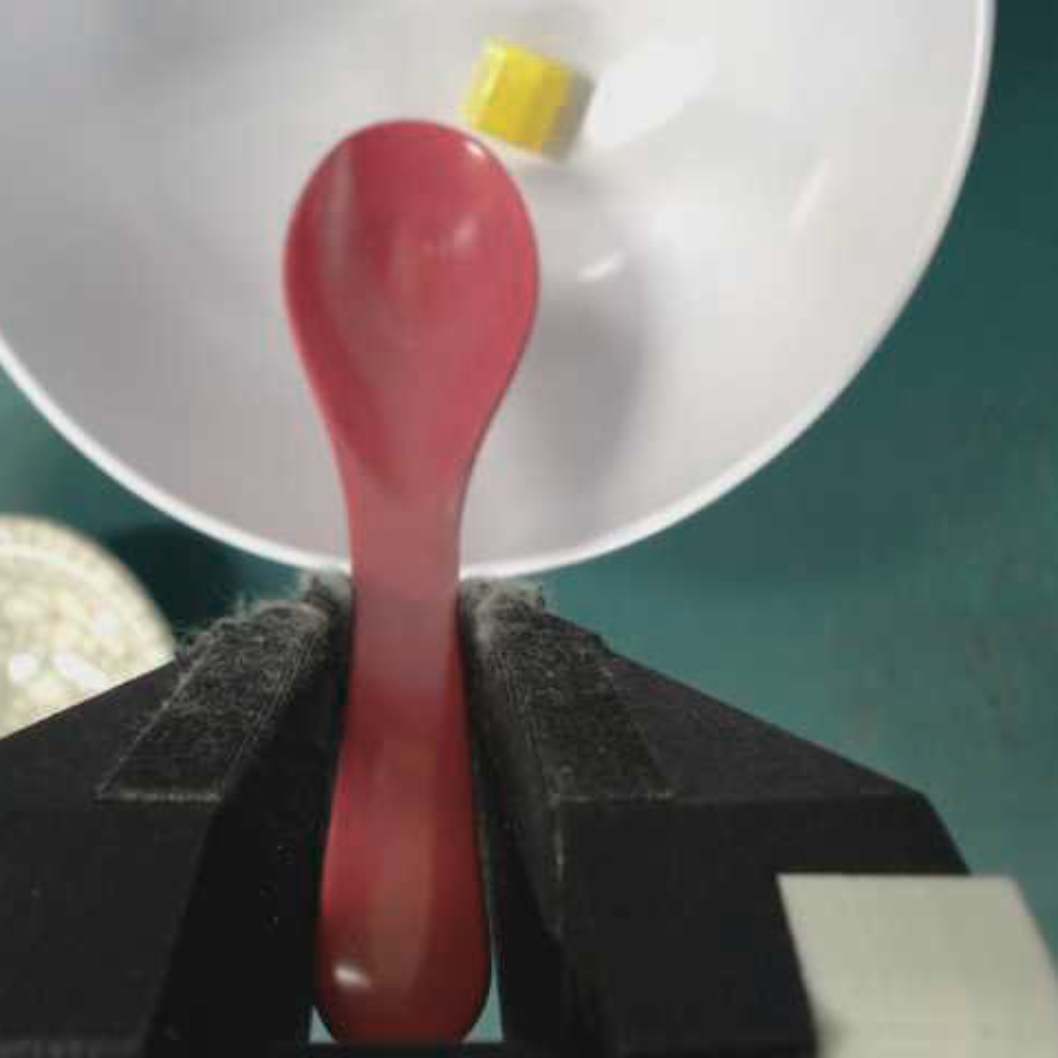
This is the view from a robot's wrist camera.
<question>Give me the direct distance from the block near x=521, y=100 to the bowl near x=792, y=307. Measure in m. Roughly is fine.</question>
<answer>0.06 meters.</answer>
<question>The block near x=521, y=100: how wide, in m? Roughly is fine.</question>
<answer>0.02 meters.</answer>
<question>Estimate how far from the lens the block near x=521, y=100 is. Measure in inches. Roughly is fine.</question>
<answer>10 inches.</answer>
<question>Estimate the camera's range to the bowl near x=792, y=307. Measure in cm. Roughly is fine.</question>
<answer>22 centimeters.</answer>
